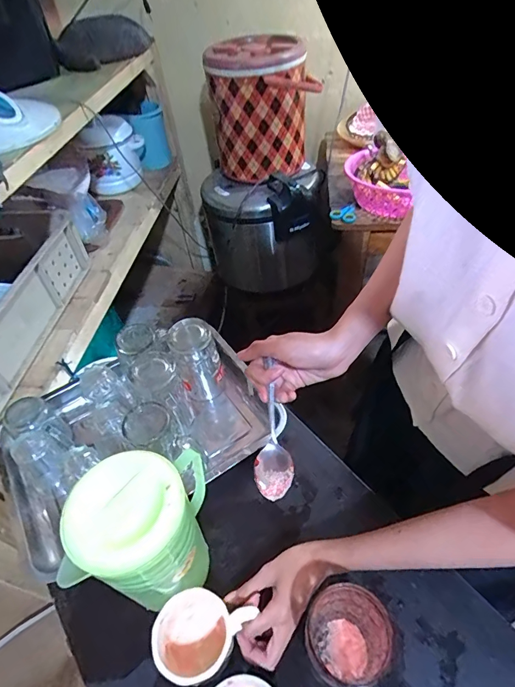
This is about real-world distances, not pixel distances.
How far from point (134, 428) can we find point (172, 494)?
0.152 metres

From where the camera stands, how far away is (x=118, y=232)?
110.5 cm

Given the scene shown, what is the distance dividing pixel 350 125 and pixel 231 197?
0.425 meters

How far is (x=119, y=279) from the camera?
3.354 feet

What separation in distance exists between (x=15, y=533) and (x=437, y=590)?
2.100 ft

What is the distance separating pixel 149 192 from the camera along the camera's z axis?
1229 mm

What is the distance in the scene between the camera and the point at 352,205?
0.982 meters

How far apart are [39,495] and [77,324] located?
0.392 m

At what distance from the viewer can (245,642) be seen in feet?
1.403

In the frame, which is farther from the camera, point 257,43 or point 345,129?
point 345,129

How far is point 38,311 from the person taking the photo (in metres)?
0.834

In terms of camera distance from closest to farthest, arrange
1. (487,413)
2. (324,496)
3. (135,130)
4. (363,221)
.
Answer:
1. (487,413)
2. (324,496)
3. (363,221)
4. (135,130)

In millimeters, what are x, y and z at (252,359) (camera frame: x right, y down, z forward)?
(-5, 17, 437)

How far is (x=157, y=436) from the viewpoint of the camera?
499mm

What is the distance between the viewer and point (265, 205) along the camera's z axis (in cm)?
119.4

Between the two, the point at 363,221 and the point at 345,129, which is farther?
the point at 345,129

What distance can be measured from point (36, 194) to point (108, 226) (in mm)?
178

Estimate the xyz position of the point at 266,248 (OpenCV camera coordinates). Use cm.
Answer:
(2.8, -29.2, 126.7)

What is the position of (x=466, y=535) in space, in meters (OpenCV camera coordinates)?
(0.189, 0.174, 0.372)

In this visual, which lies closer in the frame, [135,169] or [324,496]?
[324,496]

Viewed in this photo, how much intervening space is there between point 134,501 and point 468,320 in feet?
1.066

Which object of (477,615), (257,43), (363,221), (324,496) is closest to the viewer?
(477,615)

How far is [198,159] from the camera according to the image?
60.77 inches
